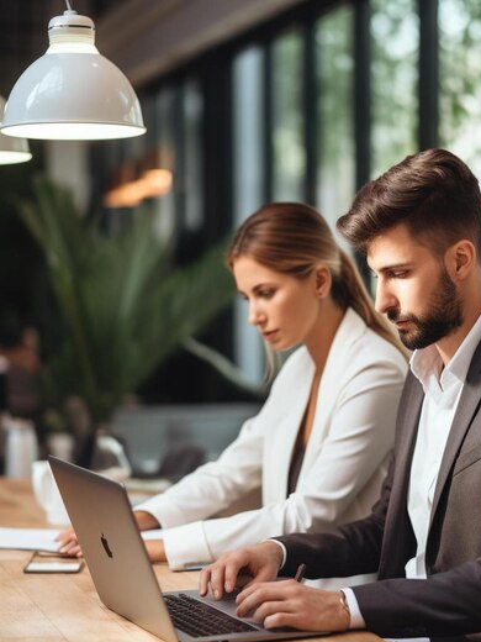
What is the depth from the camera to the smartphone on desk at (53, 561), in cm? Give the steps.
Opposite edges: (26, 563), (83, 565)
True size parallel to the image plane ≈ 11.5 cm
Apparent size = √((83 − 26)² + (565 − 563)²) = 57 px
Focal length ≈ 1310 px
Depth = focal length × true size / apparent size = 1310 × 11.5 / 57 = 264.3 cm
